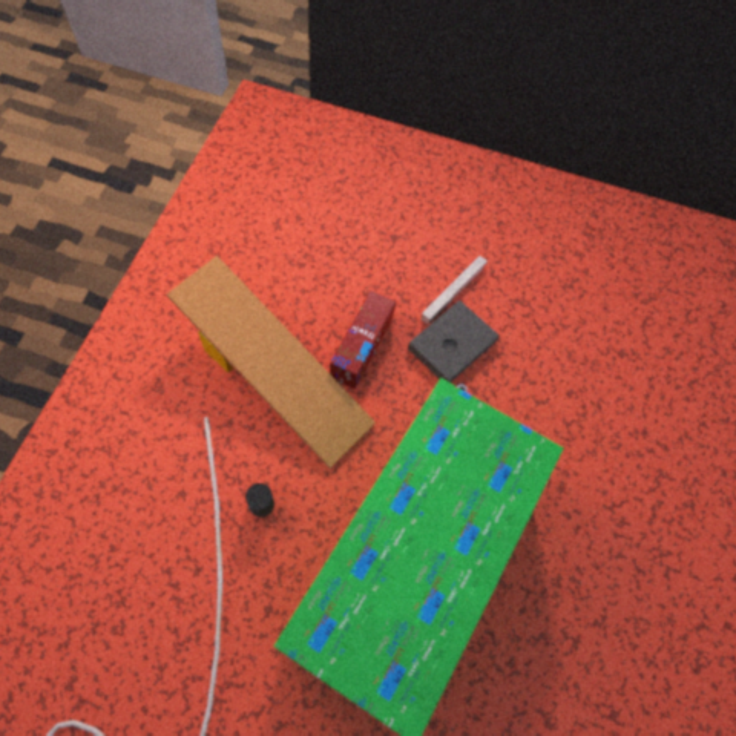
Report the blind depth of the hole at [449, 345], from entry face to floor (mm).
5
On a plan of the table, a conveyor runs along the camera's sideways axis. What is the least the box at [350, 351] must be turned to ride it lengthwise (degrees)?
65
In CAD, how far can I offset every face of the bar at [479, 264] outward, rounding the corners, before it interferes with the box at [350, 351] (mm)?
28
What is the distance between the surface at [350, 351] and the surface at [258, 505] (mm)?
158
